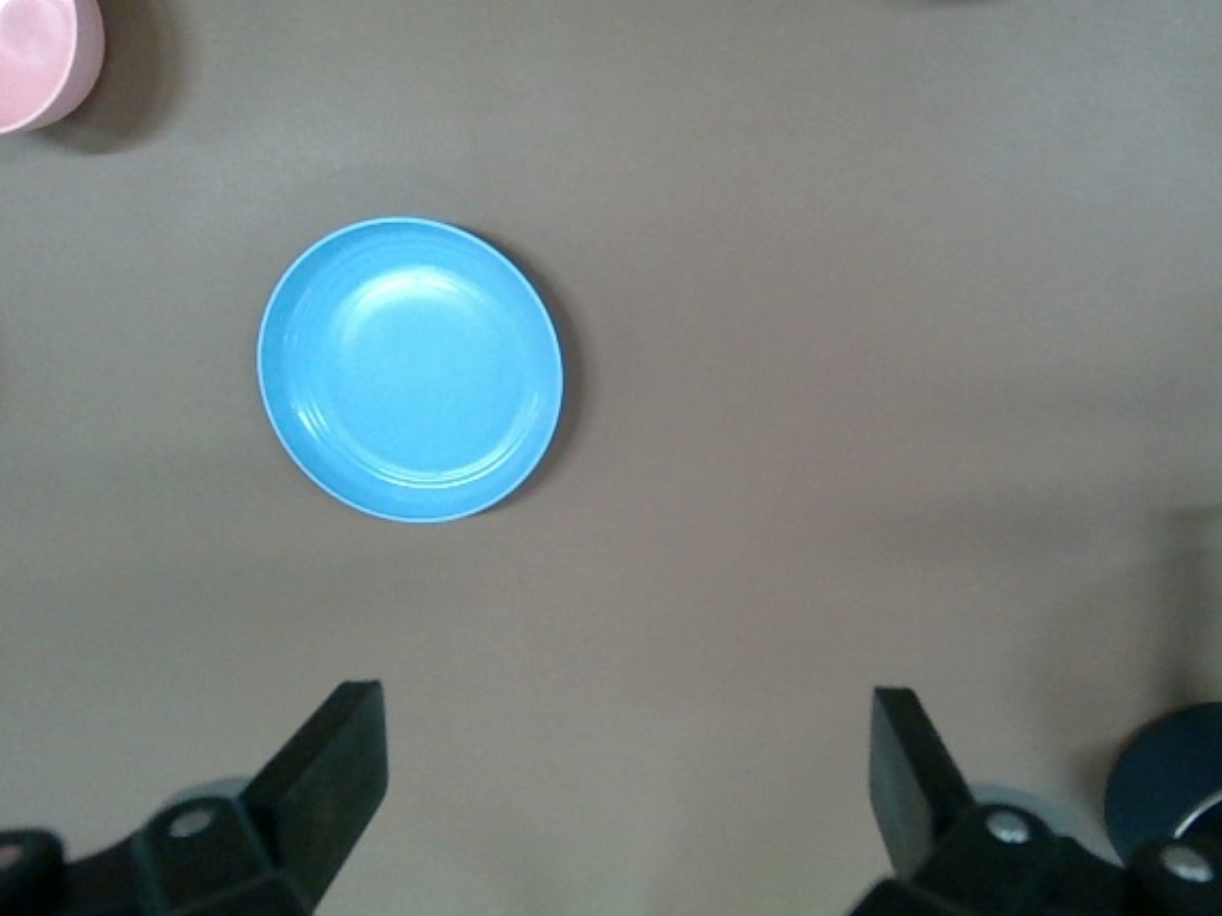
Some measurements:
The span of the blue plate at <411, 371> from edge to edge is 20.1 centimeters.
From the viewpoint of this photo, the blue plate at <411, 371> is 55.1 centimeters away.
